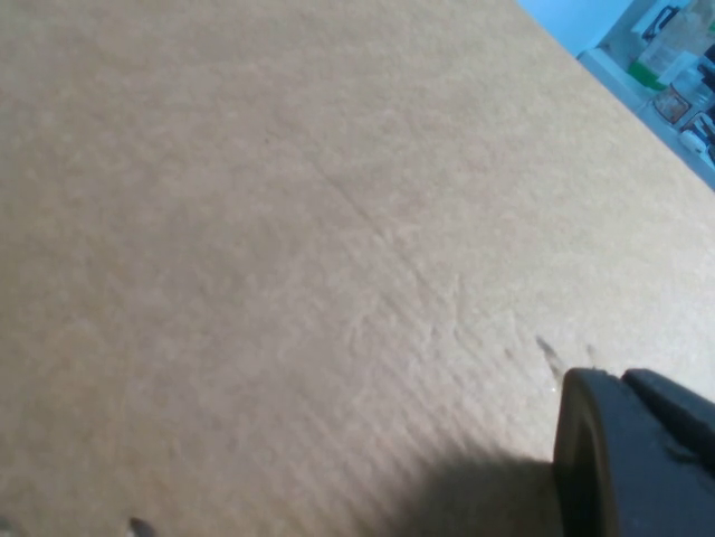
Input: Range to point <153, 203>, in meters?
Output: 0.12 m.
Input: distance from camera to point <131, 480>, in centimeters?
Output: 9 cm.
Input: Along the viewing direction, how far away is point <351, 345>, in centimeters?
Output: 12 cm.
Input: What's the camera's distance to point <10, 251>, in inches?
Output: 4 in.
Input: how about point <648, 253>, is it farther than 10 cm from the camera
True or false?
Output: True.
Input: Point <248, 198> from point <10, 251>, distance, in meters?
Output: 0.04 m.
